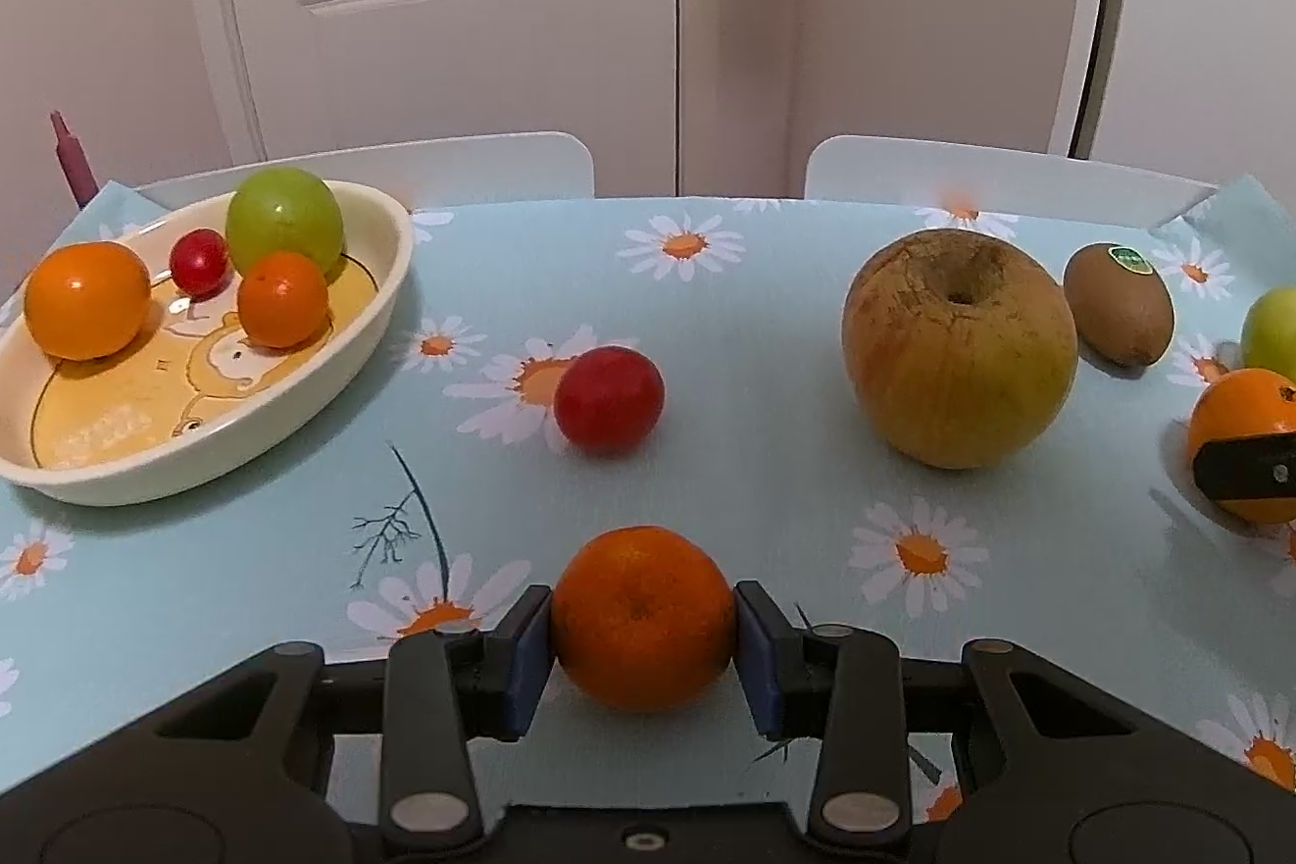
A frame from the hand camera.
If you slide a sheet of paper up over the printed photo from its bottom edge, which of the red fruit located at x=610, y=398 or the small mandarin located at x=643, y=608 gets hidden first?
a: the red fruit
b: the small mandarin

b: the small mandarin

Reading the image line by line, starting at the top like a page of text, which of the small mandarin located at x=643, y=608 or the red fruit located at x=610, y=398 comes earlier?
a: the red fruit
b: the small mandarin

a: the red fruit

